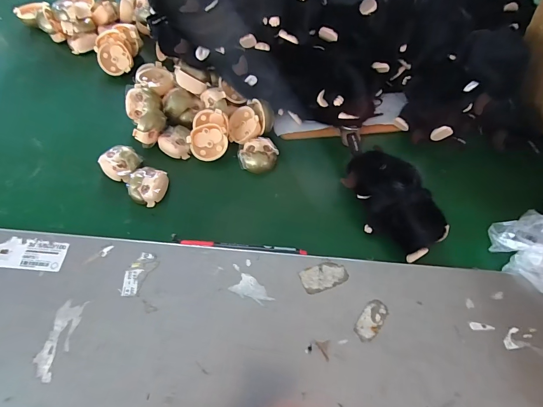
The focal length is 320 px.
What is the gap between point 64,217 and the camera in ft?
1.251

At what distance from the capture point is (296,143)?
456 millimetres

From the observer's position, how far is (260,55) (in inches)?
16.60

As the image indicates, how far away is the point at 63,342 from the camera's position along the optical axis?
29.9cm

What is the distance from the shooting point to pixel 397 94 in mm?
490

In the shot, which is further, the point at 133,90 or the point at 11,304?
the point at 133,90

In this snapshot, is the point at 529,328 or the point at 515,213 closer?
the point at 529,328

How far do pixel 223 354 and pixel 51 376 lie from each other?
0.151 metres

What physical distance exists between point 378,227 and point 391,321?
0.355 feet

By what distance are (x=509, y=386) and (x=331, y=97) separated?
35.4 cm

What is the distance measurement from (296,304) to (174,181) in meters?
0.223

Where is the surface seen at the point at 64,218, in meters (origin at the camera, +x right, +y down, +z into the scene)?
(-0.245, 0.017, 0.381)

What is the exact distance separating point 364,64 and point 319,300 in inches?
12.33

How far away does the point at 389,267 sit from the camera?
0.344 m

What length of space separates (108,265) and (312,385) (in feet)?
0.769

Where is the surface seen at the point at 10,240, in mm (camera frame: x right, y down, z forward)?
(-274, 39, 338)

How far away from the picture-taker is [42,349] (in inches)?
11.55

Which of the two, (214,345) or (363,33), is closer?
(214,345)

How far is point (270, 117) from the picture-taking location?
0.433 metres

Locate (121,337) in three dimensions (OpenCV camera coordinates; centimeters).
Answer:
(-14.1, 12.6, 30.3)

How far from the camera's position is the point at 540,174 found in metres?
0.425
